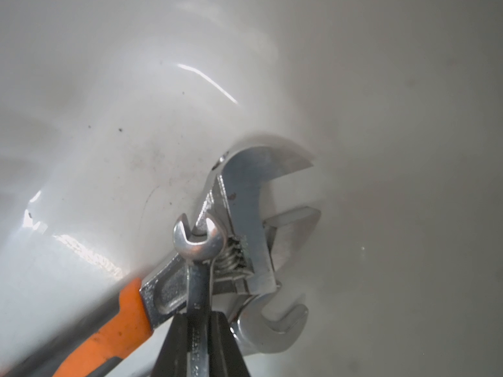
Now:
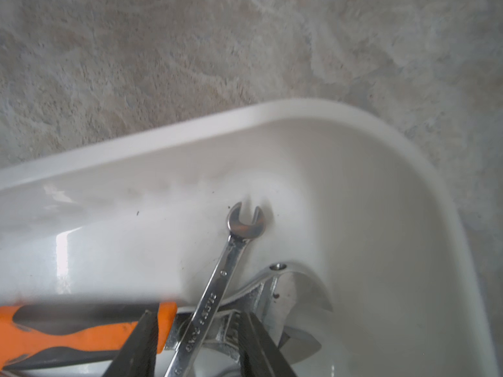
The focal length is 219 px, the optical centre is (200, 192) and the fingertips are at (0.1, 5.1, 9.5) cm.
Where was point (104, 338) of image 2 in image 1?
[83, 361]
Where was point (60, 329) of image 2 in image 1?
out of view
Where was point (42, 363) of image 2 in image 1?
out of view
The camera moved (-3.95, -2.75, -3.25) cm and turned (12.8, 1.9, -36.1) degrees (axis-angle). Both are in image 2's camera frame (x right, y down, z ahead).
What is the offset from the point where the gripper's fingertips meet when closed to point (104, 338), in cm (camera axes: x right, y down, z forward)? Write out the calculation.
In image 1: (83, 361)
Lens distortion: small
With the camera's turn undone = (83, 361) rotated by (-12.8, -1.9, 36.1) degrees = (-59, 321)
Shift in x = -59 - 104 = -163 px
Pixels from centre = -59 - 200 = -259 px
Depth = (focal length · move right - pixels from centre · move ahead) / shift = (219 · (-3.95) - (-259) · (-3.25)) / (-163) = (-865.05 - 841.75) / (-163) = -1706.8 / (-163) = 10.5 cm
Right of the camera ≈ -4.6 cm
Down from the camera ≈ 6.5 cm
From the fingertips = (right, down, depth) - fingertips = (-4.6, 6.5, 10.5) - (0.1, 5.1, 9.5) = (-4.7, 1.4, 1.0) cm
Between the fingers? maybe
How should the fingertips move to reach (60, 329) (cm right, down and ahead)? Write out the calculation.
In image 1: out of view, so can't triangulate
Depth by eye ≈ 10.6 cm
Right of the camera ≈ -6.8 cm
Down from the camera ≈ 6.2 cm
From the fingertips = (right, down, depth) - fingertips = (-6.8, 6.2, 10.6) - (0.1, 5.1, 9.5) = (-6.9, 1.1, 1.1) cm
Between the fingers? no
